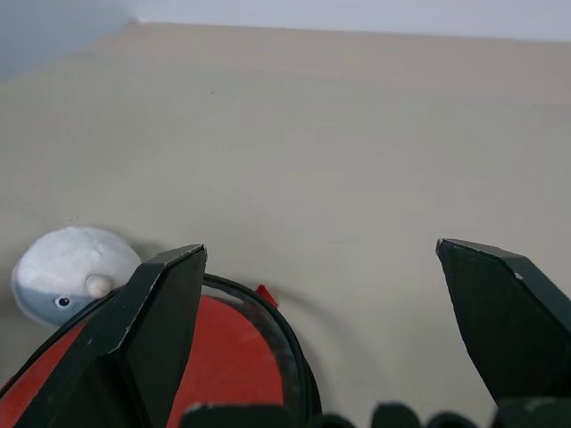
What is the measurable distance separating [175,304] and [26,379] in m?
0.168

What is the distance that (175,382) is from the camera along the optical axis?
0.248ft

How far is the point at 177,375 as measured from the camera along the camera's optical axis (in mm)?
77

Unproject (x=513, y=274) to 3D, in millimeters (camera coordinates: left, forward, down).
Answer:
(-48, 72, 13)

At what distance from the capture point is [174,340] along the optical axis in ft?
0.248

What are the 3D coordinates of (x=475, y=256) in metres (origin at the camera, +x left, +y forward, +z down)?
(-0.047, 0.084, 0.010)

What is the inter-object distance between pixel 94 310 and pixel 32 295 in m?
0.067

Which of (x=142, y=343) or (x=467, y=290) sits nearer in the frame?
(x=142, y=343)

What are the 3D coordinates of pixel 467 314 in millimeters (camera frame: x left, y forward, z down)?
(-47, 87, 25)

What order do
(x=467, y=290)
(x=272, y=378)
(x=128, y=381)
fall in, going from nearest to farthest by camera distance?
(x=128, y=381)
(x=467, y=290)
(x=272, y=378)

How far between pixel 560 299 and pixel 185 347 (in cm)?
7.9

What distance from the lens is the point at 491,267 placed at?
0.256ft

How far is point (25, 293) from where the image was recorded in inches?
8.98

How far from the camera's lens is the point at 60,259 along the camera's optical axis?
9.25 inches

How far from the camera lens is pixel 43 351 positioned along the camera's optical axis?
20.4cm

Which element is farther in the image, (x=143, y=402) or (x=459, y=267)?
(x=459, y=267)

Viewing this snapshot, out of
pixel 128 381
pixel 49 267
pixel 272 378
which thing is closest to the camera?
pixel 128 381

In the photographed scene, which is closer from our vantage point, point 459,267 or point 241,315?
point 459,267

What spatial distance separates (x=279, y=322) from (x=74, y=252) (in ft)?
0.492

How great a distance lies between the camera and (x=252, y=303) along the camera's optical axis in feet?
0.714

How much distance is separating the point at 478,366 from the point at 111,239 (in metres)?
0.245

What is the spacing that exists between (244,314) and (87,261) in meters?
0.119

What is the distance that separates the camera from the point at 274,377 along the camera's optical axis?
0.168m
